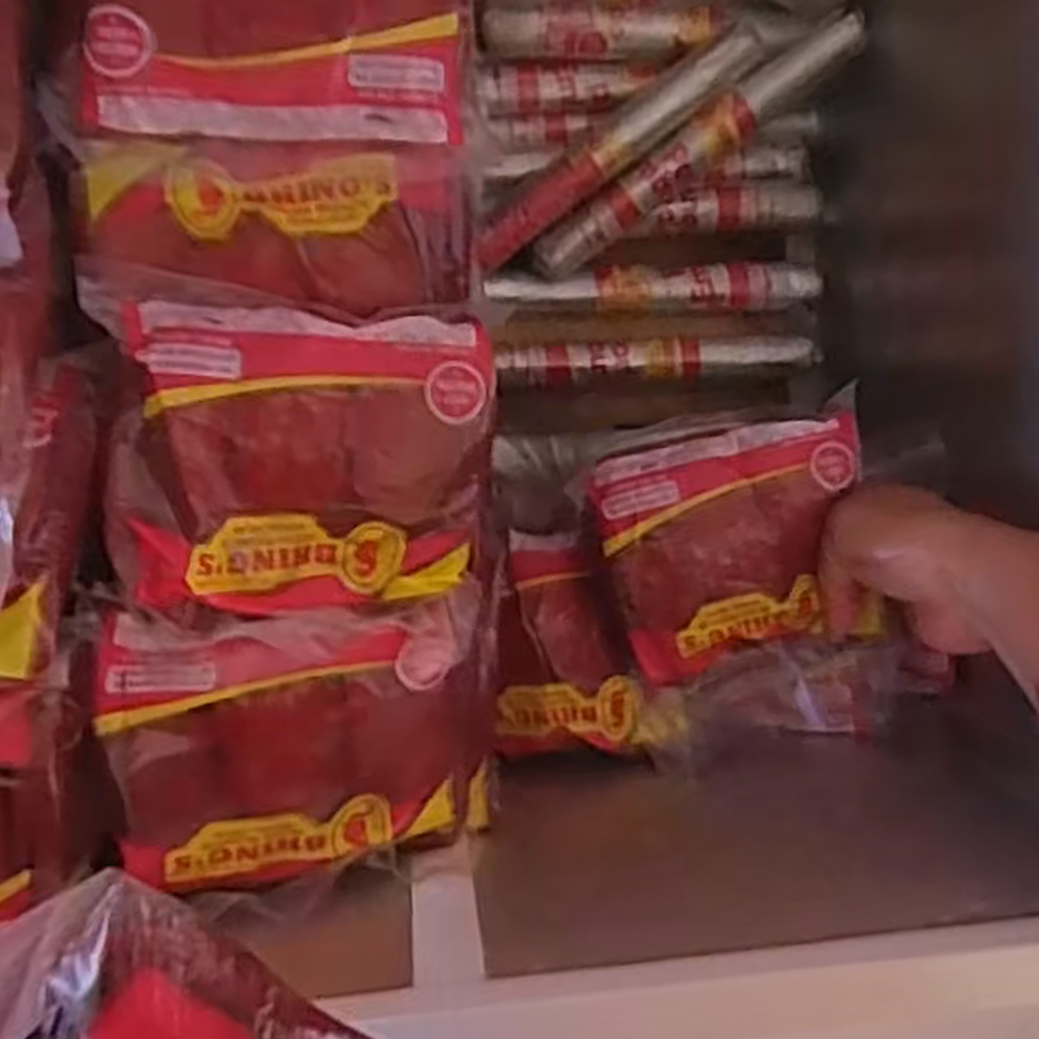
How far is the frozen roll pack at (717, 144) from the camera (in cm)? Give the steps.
Opposite edges: (537, 269), (863, 18)
Physical span ≈ 24.5 cm
Span in pixels = √((863 - 537)² + (269 - 18)²) = 411 px
Focal length ≈ 1090 px
Depth = focal length × physical span / span in pixels = 1090 × 24.5 / 411 = 65.0 cm
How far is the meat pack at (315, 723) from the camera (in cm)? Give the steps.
Opposite edges: (91, 725), (491, 725)
Physical span ≈ 14.1 cm
Span in pixels = 491 - 91 = 400 px
Depth = focal length × physical span / span in pixels = 1090 × 14.1 / 400 = 38.4 cm
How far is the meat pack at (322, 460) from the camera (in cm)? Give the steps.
Opposite edges: (105, 465), (490, 462)
Physical span ≈ 13.1 cm
Span in pixels = √((490 - 105)² + (465 - 462)²) = 385 px
Depth = focal length × physical span / span in pixels = 1090 × 13.1 / 385 = 37.1 cm
